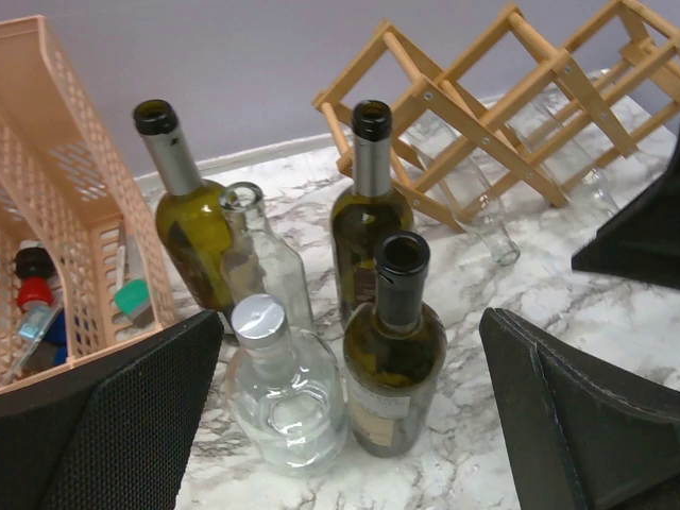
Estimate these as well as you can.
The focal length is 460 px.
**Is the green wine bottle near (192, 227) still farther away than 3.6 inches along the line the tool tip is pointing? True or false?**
True

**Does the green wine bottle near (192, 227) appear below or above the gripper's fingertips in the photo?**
Above

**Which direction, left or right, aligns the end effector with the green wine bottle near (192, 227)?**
Left

